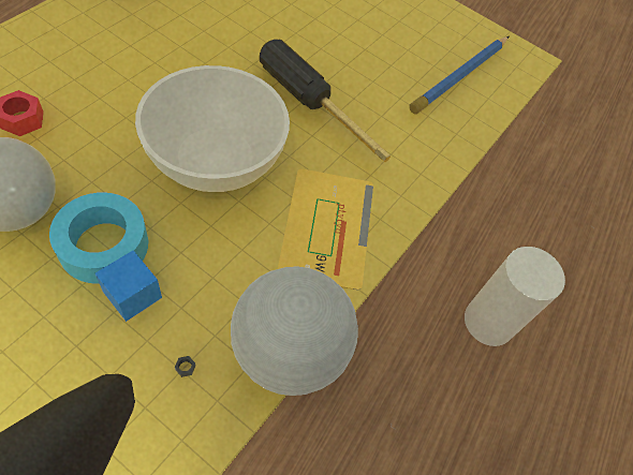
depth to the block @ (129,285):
313 mm
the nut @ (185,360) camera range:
317 mm
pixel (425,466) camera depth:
306 mm
